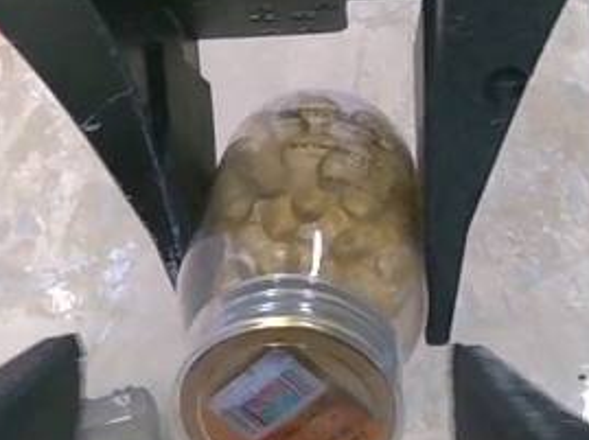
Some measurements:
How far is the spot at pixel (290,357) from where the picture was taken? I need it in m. around 0.138 m
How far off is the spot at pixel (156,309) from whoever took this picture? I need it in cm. around 37.5 cm
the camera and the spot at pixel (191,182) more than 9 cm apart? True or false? true
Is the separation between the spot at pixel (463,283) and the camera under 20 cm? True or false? false
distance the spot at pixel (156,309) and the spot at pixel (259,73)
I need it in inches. around 5.4 in
